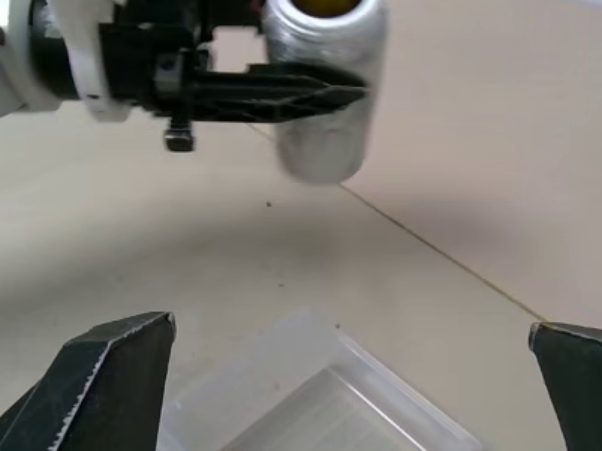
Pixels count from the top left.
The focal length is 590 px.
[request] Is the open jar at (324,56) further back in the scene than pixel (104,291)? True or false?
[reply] false
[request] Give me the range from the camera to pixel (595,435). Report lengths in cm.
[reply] Somewhere near 8.1 centimetres.
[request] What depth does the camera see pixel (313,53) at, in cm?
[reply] I'd estimate 23.4 centimetres.
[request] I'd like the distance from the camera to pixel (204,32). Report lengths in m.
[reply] It's about 0.256 metres away.
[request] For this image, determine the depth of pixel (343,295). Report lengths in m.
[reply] That's 0.325 metres.
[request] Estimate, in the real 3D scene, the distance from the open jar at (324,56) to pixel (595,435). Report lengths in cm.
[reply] I'd say 18.3 centimetres.
